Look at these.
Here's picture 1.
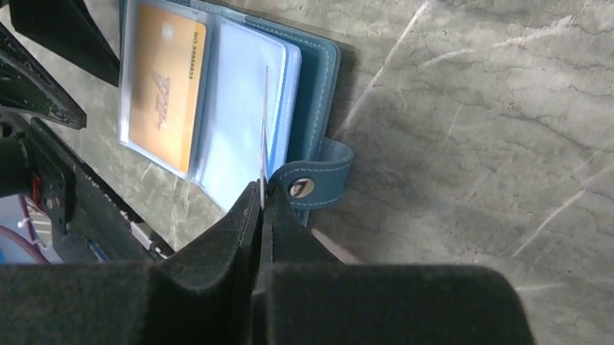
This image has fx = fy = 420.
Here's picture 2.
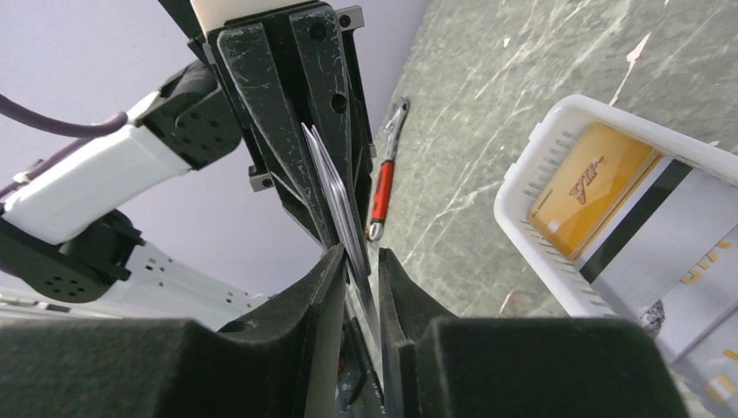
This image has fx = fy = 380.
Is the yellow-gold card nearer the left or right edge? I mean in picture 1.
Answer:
Left.
